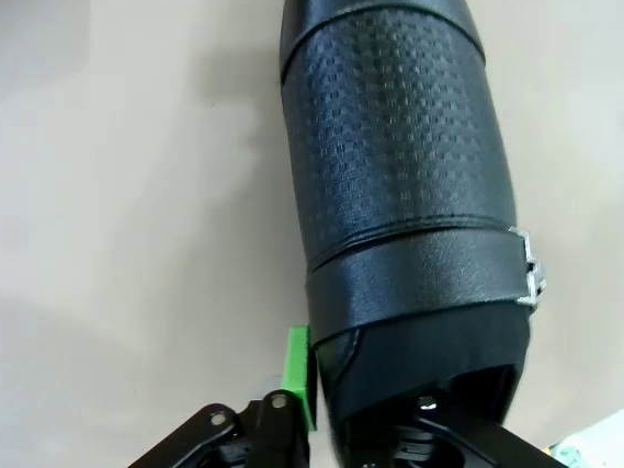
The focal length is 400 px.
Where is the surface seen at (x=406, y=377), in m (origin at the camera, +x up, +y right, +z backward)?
(-0.036, 0.023, -0.093)

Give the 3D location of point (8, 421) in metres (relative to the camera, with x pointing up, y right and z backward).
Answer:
(-0.126, -0.208, -0.191)

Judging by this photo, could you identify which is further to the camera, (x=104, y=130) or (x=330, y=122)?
(x=104, y=130)

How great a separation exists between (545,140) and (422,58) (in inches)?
4.90

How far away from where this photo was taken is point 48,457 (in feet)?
0.67

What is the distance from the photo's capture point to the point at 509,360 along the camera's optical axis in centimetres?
9.4

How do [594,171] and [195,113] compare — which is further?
[594,171]

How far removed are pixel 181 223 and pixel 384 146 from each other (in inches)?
4.17

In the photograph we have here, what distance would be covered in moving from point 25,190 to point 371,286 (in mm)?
166

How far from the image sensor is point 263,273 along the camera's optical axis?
186 mm

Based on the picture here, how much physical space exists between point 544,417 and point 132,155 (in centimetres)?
33.9

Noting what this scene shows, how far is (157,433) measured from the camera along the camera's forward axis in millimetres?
207

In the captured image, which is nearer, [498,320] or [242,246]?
[498,320]

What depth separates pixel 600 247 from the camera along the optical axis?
0.708ft

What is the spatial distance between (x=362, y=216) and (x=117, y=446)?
0.22 m

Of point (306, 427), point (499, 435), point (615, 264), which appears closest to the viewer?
point (499, 435)

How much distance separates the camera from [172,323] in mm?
187

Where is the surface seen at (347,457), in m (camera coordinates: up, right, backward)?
(-0.052, 0.008, -0.082)

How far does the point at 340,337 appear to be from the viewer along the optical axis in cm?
10.4

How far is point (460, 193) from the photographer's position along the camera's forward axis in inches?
3.97

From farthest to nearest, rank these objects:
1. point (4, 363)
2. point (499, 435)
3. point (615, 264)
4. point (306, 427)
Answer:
1. point (615, 264)
2. point (4, 363)
3. point (306, 427)
4. point (499, 435)

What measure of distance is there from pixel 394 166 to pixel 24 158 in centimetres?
16.6

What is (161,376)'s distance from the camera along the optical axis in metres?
0.20
